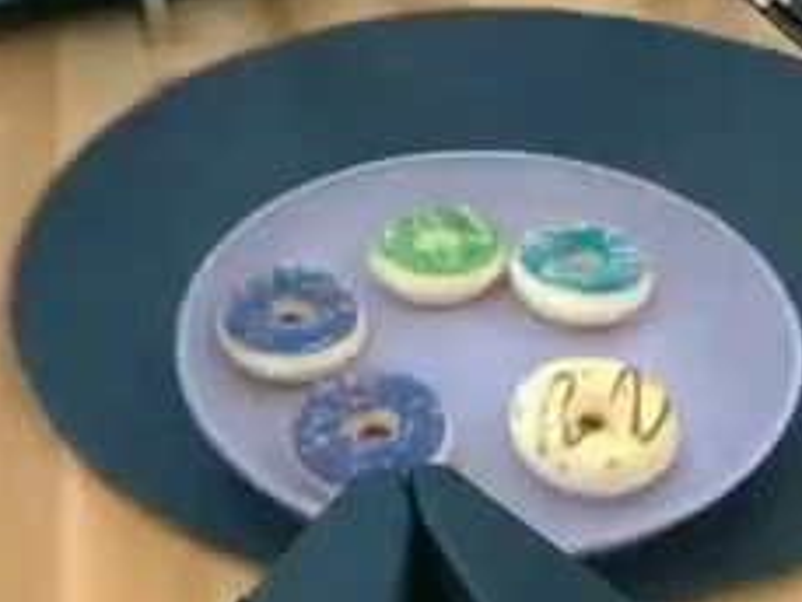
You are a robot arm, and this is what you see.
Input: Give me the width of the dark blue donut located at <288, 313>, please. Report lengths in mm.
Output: The dark blue donut located at <288, 313>: about 45 mm.
